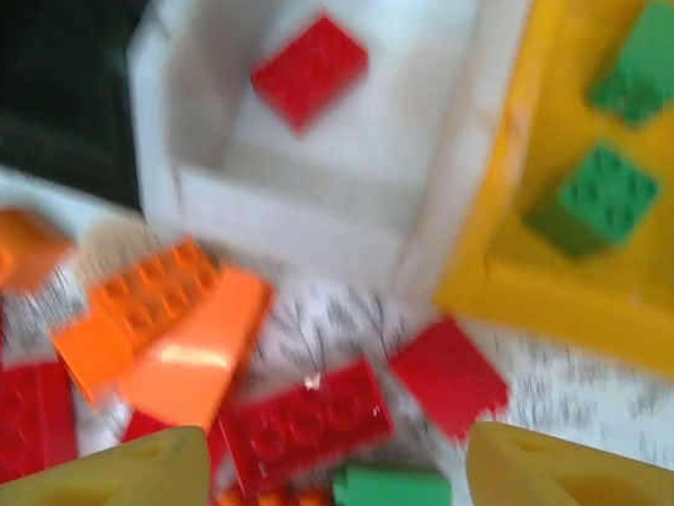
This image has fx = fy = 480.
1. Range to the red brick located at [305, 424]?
18.8 cm.
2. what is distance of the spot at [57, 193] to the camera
23.2 cm.
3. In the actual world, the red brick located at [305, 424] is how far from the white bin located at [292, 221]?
8.0 cm.
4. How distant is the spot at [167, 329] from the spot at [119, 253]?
6.2 cm.
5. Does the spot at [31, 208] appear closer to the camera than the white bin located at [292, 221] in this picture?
Nope.
